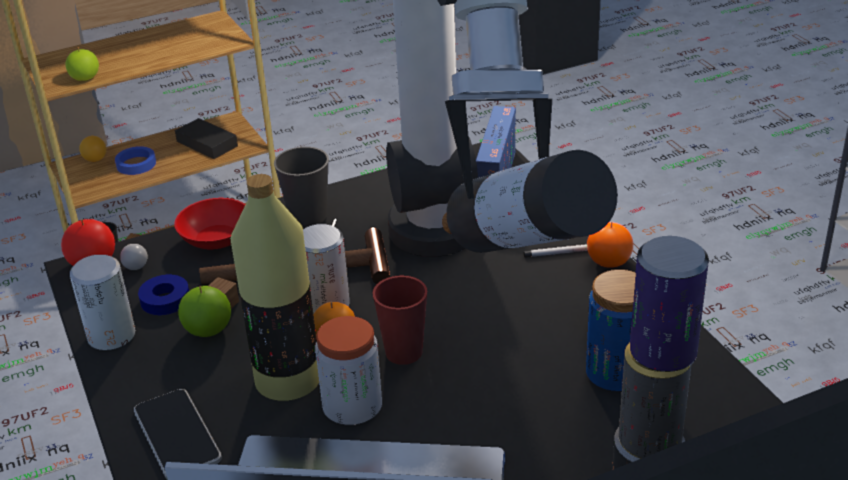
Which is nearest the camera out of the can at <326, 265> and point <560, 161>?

point <560, 161>

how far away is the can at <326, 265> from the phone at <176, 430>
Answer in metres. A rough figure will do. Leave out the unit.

0.3

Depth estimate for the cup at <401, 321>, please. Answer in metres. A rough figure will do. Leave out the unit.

1.5

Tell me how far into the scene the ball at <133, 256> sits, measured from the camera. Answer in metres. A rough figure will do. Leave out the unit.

1.7

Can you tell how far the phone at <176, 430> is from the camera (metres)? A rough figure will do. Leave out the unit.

1.5

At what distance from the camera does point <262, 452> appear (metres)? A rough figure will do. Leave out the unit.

1.4

